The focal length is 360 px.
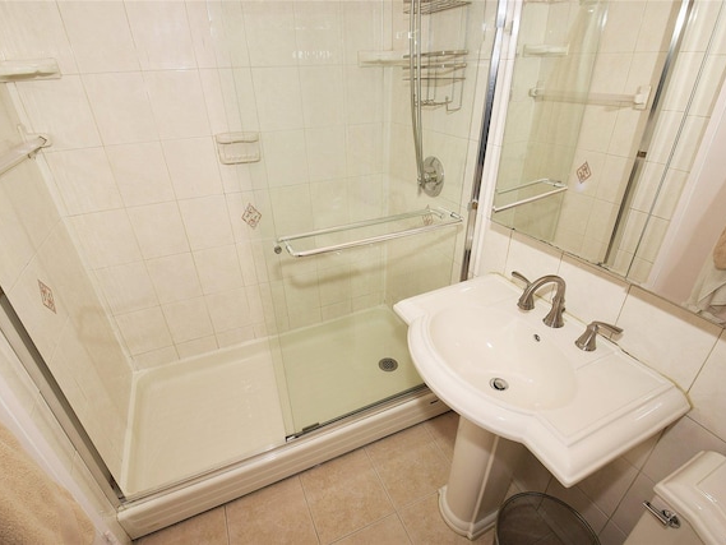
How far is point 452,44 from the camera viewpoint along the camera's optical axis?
4.50ft

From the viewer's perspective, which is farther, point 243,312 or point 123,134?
point 243,312

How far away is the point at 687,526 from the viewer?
691 mm

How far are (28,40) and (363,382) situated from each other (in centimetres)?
186

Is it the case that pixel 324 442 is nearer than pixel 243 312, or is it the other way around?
pixel 324 442

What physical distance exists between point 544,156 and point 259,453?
1501 millimetres

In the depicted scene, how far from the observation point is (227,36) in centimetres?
139

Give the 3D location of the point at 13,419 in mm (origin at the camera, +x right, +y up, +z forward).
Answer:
(-764, -321, 787)

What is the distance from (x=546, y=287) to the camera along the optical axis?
1.17 metres

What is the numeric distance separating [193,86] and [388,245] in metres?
1.10

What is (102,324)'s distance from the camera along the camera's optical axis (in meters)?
1.65

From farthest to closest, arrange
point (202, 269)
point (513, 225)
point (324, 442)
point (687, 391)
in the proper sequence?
point (202, 269), point (324, 442), point (513, 225), point (687, 391)

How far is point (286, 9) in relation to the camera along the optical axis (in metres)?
1.37

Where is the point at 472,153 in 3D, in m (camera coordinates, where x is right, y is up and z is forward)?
(0.42, 0.45, 1.37)

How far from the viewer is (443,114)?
148cm

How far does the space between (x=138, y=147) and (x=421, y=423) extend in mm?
1799

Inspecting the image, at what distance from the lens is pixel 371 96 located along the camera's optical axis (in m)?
1.64

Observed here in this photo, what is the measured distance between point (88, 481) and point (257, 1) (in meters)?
1.72

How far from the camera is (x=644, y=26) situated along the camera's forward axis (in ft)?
2.68

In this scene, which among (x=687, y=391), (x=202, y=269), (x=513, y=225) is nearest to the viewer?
(x=687, y=391)

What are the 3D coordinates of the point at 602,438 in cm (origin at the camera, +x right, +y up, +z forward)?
(50, -34, 75)

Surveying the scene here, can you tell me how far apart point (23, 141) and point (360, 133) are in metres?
1.33
